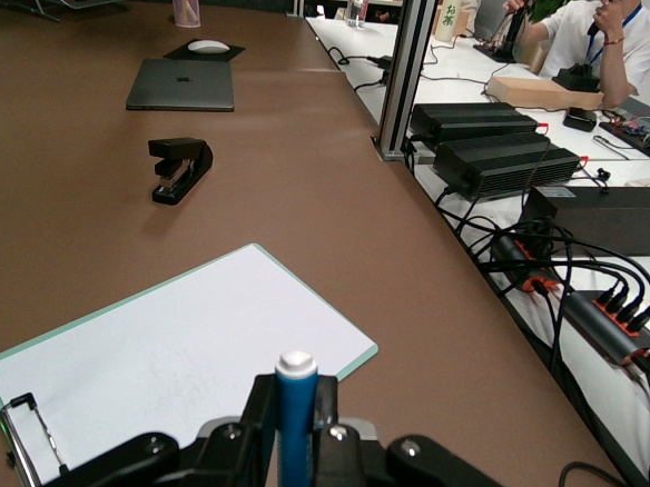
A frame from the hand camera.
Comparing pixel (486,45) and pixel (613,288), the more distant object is pixel (486,45).
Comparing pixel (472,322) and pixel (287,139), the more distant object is pixel (287,139).
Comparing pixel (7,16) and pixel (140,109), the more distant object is pixel (7,16).
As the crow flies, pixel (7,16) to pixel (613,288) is 66 in.
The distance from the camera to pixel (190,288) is 19 in.
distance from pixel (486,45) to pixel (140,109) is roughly 55 in
